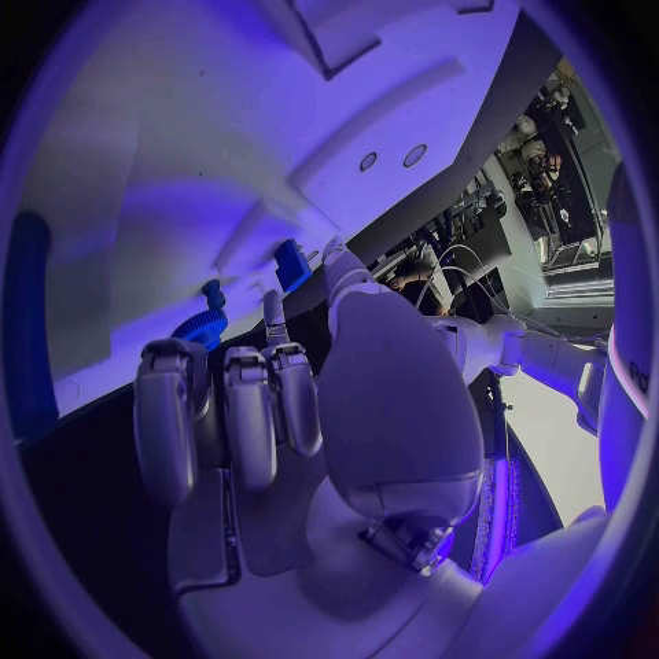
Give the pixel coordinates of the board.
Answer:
(165,153)

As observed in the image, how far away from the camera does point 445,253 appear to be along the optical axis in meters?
0.580

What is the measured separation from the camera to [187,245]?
0.075 m

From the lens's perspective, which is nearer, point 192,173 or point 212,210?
point 192,173

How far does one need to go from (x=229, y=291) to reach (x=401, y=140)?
162 millimetres

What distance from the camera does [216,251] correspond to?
0.097m

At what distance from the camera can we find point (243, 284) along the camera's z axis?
0.160 meters

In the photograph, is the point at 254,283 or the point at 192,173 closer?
the point at 192,173

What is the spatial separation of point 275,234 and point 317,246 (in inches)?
2.54

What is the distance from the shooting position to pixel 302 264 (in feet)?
0.407

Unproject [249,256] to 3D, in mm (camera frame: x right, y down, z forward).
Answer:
(-50, -39, 113)

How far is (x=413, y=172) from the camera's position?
0.435ft

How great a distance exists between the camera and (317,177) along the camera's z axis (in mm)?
86

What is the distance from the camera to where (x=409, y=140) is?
8.7 cm

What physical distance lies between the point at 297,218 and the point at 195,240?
6.5 cm

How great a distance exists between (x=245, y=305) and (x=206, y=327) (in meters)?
0.061

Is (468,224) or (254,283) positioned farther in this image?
(468,224)

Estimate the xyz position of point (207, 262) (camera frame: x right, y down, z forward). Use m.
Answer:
(-0.073, -0.033, 0.100)
